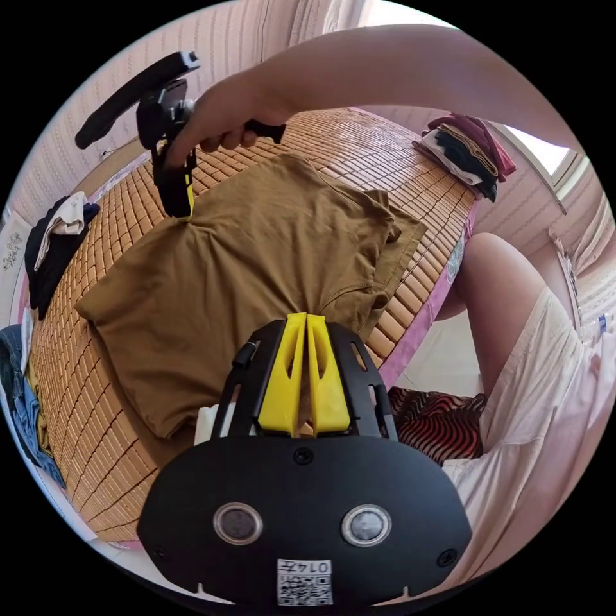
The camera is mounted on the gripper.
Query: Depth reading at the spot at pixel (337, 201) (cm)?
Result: 24.0 centimeters
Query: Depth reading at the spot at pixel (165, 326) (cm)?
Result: 16.3 centimeters
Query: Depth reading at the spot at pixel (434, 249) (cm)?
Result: 24.5 centimeters
